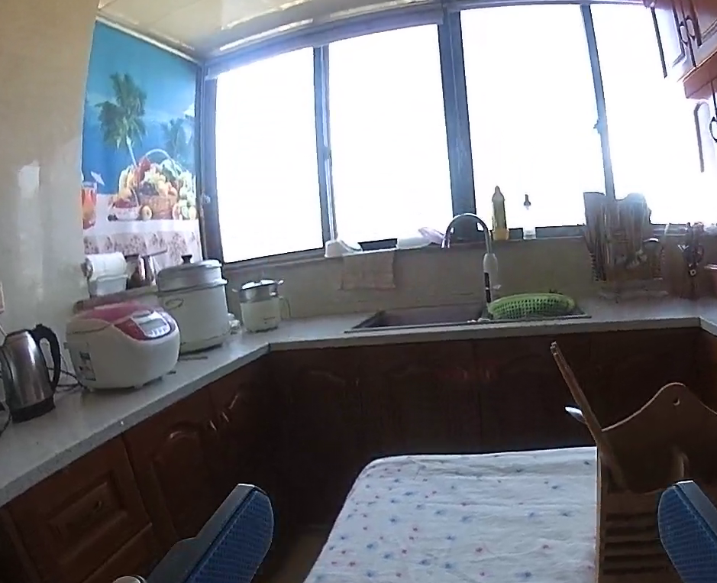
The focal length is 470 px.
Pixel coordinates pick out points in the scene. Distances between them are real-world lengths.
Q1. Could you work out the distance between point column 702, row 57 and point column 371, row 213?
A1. 1.58 m

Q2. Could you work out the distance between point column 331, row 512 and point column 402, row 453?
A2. 0.39 m

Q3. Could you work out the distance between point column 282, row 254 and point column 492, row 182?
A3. 1.06 m

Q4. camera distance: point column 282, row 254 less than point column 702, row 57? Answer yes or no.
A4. no

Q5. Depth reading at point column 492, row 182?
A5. 2.02 m

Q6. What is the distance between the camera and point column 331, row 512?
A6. 1.59 m

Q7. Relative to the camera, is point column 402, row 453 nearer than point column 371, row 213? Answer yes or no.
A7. yes

